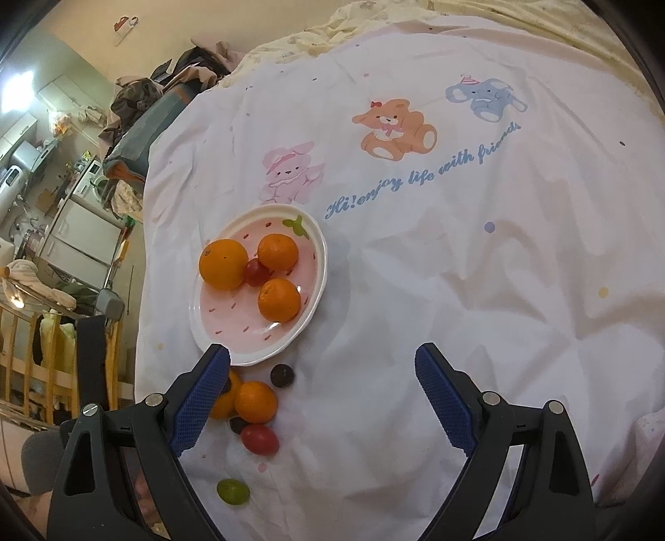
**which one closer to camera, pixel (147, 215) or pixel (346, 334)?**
pixel (346, 334)

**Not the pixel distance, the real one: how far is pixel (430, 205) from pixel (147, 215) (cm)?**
about 54.6 cm

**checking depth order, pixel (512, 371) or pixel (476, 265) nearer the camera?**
pixel (512, 371)

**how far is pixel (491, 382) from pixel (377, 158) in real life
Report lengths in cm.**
about 26.7 cm

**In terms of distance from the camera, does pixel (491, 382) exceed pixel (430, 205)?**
no

